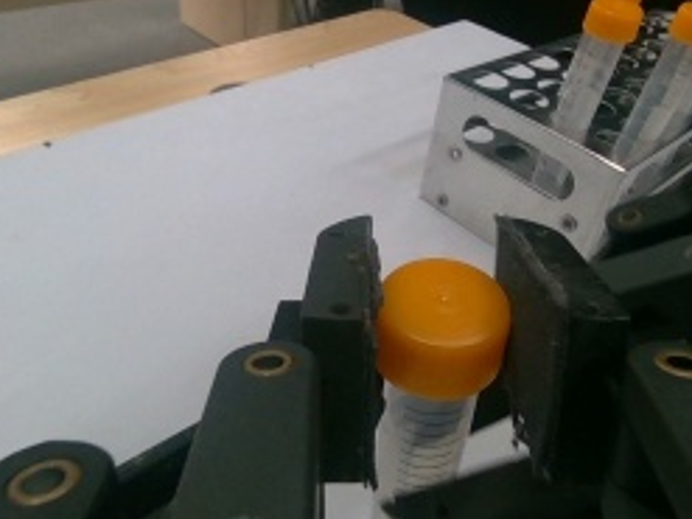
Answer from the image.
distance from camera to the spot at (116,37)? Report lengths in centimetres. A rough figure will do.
Close to 209 centimetres.
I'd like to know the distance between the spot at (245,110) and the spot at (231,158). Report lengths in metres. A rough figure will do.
Straight line: 0.06 metres.
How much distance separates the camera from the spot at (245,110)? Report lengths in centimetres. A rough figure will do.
Maybe 40 centimetres.
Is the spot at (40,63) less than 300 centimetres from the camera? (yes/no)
yes
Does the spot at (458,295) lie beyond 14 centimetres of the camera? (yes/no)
no
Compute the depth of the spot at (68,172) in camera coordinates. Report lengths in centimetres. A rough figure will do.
Looks like 33 centimetres.
